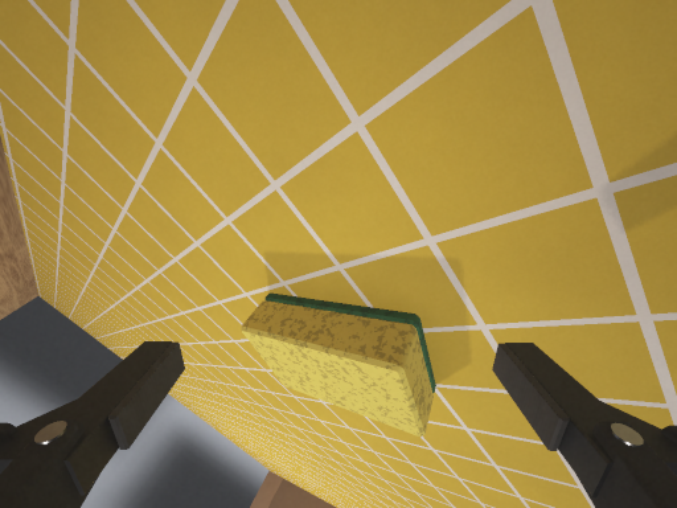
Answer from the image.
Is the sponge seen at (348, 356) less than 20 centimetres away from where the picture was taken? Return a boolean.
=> True
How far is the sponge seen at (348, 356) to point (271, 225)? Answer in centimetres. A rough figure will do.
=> Approximately 7 centimetres.
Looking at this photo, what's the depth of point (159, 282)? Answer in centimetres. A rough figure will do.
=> Approximately 28 centimetres.
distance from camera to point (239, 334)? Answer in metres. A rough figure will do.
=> Approximately 0.27 metres.
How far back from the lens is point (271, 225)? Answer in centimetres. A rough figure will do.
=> Approximately 14 centimetres.
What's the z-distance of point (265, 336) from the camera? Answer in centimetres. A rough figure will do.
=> Approximately 16 centimetres.
